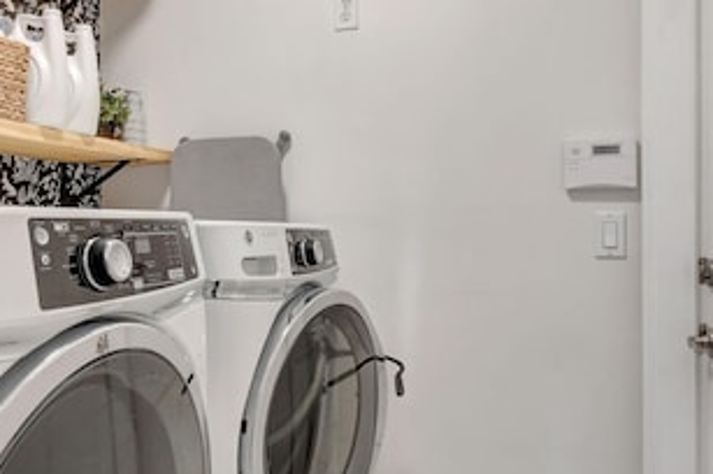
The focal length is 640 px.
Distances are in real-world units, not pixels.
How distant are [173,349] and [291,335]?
0.35 metres

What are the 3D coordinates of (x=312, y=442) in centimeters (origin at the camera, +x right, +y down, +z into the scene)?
(-10, 43, 135)

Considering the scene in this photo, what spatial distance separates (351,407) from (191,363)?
2.19 ft

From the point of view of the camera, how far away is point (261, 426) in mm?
1057

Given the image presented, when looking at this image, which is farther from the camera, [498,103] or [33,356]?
[498,103]

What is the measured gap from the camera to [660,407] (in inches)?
63.2

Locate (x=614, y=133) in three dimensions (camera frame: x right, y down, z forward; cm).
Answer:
(65, -27, 172)

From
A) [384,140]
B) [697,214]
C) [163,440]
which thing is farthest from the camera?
[384,140]

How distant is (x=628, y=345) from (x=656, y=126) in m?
0.55

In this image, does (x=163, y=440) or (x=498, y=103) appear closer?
(x=163, y=440)

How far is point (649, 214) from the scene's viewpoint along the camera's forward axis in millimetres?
1624

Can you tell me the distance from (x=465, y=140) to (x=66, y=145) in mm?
1083

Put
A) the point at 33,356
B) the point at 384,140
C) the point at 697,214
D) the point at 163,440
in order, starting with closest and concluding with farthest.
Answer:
the point at 33,356 → the point at 163,440 → the point at 697,214 → the point at 384,140

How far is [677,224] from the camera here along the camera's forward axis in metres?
1.58

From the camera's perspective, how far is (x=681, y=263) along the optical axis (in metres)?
1.58

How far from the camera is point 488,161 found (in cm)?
181

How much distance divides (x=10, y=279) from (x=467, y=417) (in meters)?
1.47

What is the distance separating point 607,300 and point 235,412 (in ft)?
3.62

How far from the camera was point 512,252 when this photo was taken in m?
1.80

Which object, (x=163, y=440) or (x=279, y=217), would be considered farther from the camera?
(x=279, y=217)

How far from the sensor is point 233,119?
1998mm

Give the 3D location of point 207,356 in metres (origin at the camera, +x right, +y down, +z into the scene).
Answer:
(-0.24, 0.19, 1.00)

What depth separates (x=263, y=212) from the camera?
1893 mm
